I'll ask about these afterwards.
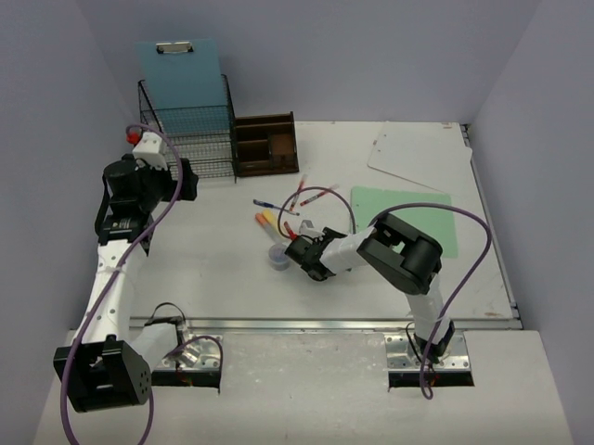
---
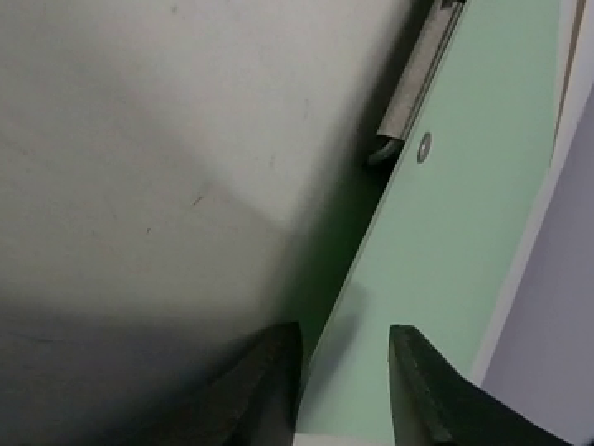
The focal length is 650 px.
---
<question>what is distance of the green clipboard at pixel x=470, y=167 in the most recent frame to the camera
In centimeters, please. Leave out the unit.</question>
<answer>23.7</answer>
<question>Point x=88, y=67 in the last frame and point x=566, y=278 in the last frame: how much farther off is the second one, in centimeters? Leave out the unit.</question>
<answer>47.0</answer>
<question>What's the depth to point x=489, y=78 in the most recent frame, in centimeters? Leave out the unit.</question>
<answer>21.6</answer>
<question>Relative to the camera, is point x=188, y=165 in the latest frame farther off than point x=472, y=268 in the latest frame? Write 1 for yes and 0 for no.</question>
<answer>0</answer>
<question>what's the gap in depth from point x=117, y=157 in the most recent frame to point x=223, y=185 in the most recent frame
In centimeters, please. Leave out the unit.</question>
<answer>2.3</answer>
